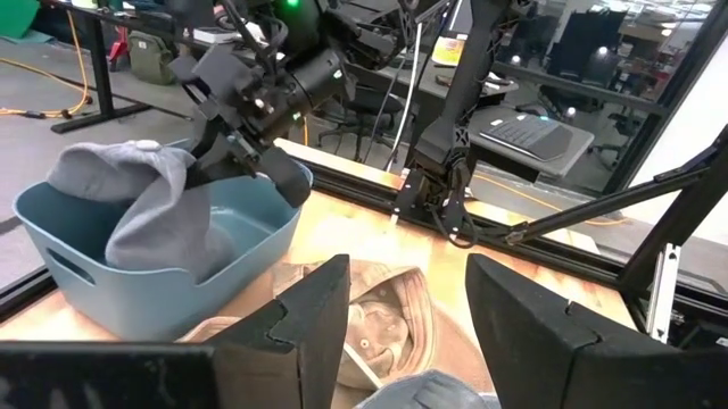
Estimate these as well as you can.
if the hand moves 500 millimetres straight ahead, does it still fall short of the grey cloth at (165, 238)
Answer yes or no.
no
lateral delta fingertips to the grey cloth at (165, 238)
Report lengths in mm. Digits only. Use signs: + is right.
-196
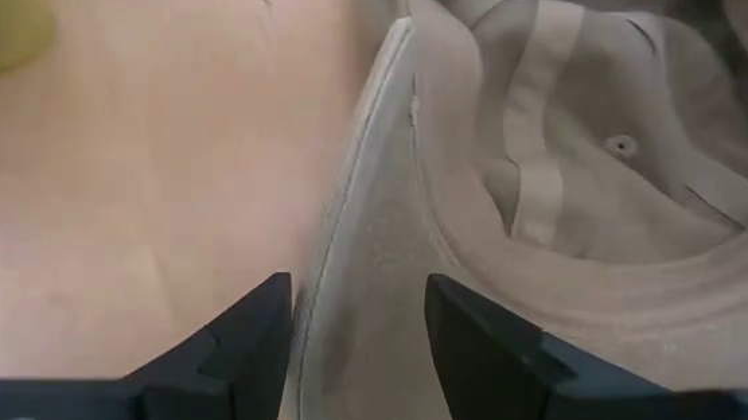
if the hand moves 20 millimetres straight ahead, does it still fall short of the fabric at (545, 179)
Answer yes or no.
yes
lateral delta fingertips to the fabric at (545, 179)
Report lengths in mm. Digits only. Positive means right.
68
